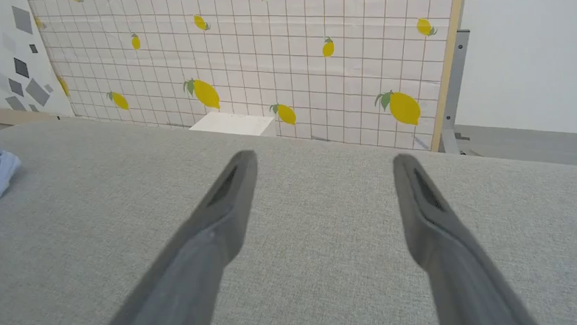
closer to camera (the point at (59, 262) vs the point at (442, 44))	The point at (59, 262)
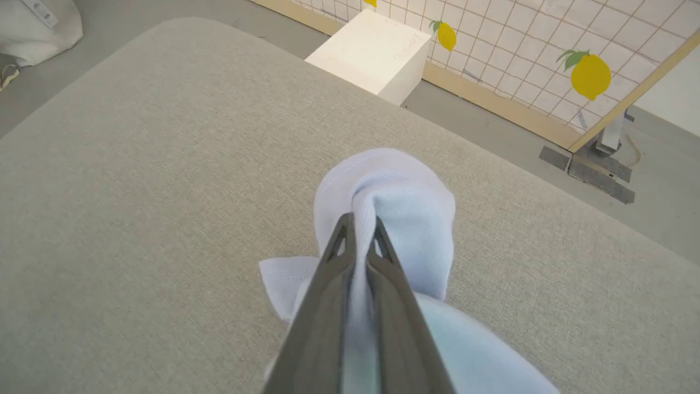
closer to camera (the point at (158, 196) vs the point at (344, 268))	The point at (344, 268)
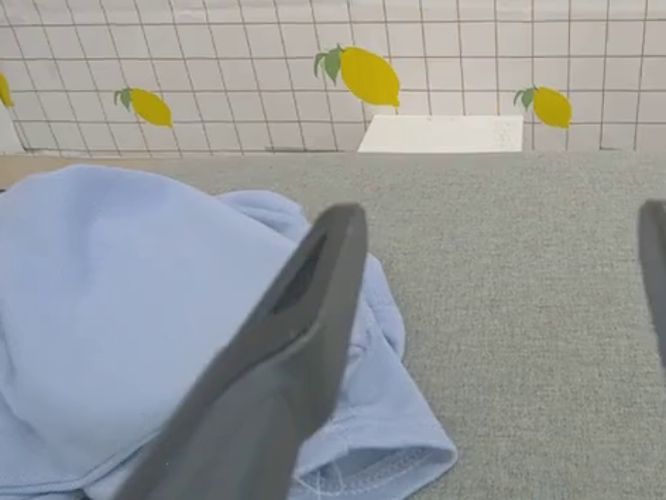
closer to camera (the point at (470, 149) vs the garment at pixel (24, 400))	The garment at pixel (24, 400)
